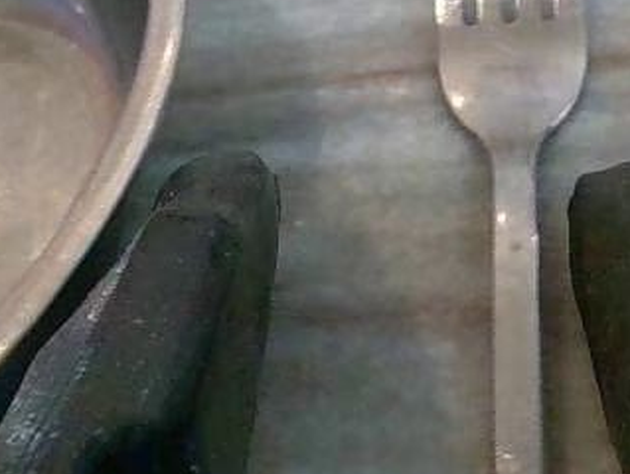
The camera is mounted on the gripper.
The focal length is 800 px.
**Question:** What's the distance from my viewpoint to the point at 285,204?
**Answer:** 4.5 in, roughly.

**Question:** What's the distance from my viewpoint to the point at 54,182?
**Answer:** 5.1 in, roughly.

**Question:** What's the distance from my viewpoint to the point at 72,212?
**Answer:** 3.4 in, roughly.

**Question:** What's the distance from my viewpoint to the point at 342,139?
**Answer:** 4.7 in, roughly.

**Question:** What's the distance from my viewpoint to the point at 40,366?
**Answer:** 2.7 in, roughly.

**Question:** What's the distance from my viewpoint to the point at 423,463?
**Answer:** 3.5 in, roughly.

